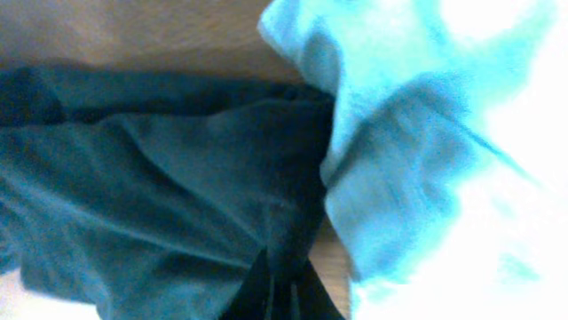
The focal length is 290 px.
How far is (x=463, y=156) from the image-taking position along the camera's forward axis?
0.242 feet

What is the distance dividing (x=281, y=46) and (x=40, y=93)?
13.9 centimetres

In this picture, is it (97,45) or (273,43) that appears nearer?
(273,43)

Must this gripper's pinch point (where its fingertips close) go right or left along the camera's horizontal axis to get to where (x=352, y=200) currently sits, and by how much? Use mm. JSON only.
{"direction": "right", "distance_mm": 23}

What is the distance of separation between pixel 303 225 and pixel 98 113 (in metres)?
0.108

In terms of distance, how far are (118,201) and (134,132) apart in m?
0.038

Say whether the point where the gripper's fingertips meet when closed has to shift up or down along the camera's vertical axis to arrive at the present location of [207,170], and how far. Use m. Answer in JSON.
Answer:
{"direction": "up", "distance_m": 0.031}

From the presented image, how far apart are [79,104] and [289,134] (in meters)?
0.107

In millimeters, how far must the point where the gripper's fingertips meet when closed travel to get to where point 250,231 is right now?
19

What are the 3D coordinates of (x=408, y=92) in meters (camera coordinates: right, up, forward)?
(0.034, 0.018, 0.078)

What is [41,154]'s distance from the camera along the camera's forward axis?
0.153 metres

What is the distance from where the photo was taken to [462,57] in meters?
0.070

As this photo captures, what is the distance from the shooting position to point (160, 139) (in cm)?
11.7

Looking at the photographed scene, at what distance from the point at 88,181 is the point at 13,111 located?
6.3cm

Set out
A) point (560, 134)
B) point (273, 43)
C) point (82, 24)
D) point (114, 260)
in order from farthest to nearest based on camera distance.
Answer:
point (114, 260)
point (82, 24)
point (273, 43)
point (560, 134)

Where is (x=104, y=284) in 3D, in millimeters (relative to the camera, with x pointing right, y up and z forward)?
(-97, -69, 157)

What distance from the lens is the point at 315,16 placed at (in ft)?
0.261

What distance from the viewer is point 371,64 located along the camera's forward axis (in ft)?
0.257

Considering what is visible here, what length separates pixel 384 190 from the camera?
86 mm

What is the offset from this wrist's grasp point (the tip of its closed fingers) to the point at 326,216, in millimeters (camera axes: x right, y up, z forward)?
(15, 16, 2)

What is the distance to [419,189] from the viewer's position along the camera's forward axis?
81mm

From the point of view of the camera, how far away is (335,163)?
90 mm

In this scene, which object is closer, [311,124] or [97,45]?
[311,124]

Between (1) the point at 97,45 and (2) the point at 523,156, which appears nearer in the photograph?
(2) the point at 523,156

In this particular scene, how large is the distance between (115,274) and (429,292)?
15.0 cm

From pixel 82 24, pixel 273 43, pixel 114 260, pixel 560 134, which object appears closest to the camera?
pixel 560 134

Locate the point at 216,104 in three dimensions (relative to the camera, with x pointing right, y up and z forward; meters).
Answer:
(-0.024, 0.020, 0.104)
